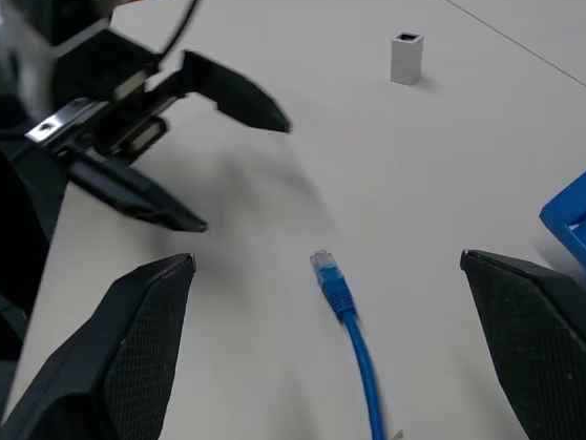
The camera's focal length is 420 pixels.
The distance from the camera to pixel (x=43, y=112) comes out to twenty centimetres.
Pixel (x=371, y=301) sits twenty-one centimetres from the camera.
Pixel (x=275, y=229) is more remote from the camera than pixel (x=477, y=270) by fifteen centimetres.
In the real scene, pixel (x=275, y=229) and pixel (x=124, y=362) are separated by nineteen centimetres, point to point.
Along the camera's viewing axis, pixel (x=124, y=362) is six centimetres out.
